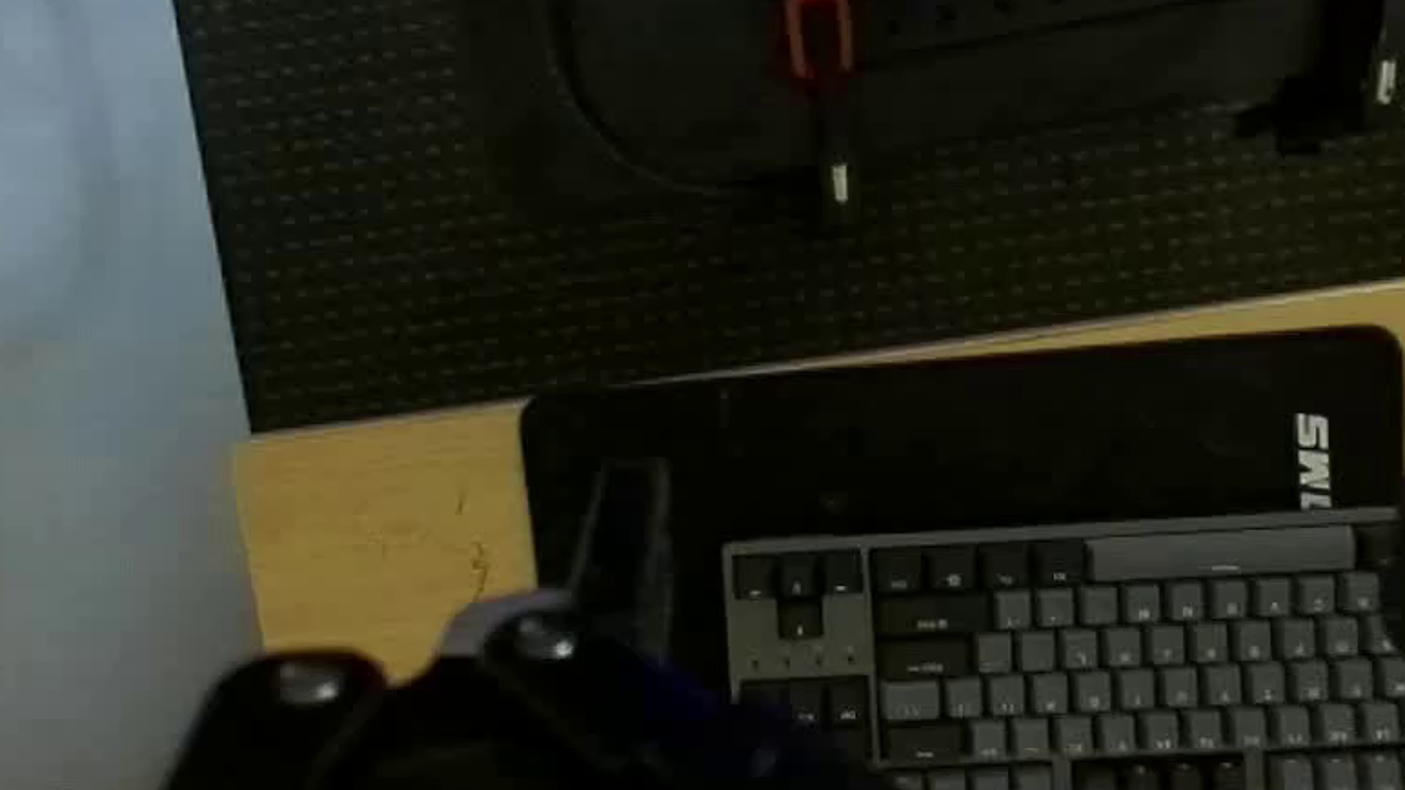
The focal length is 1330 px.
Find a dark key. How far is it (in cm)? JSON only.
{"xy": [930, 658], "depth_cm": 60.9}
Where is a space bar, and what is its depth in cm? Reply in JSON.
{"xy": [1247, 548], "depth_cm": 60.1}
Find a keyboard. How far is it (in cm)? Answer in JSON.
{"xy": [1092, 658], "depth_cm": 60.4}
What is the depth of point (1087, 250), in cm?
140.2
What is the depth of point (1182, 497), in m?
0.625
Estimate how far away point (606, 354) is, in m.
1.453
